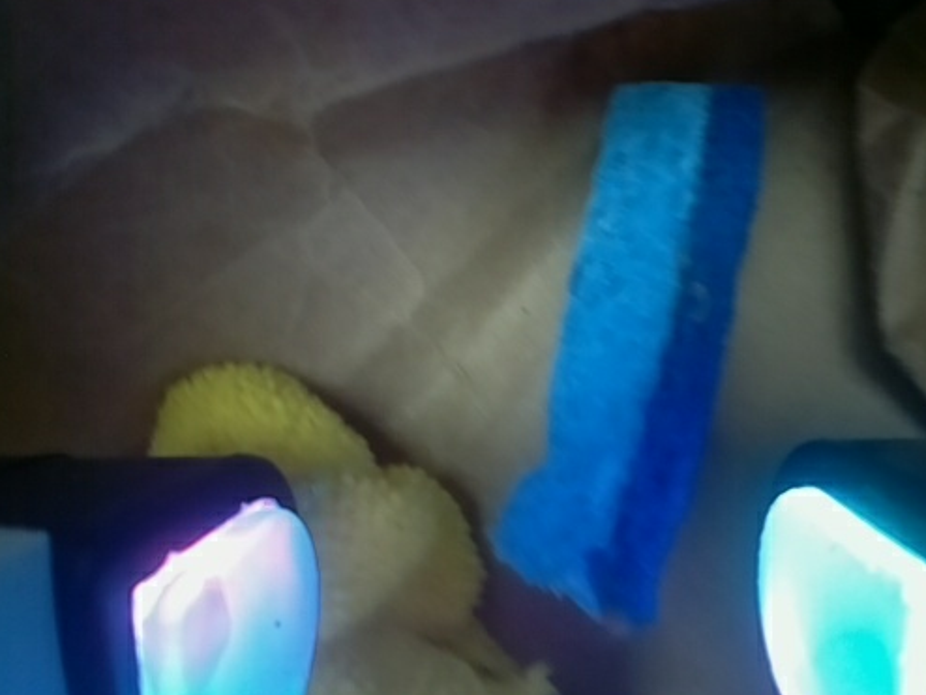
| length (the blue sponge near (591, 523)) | 64 millimetres |
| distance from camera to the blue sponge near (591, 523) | 69 millimetres |
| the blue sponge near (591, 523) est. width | 19 millimetres |
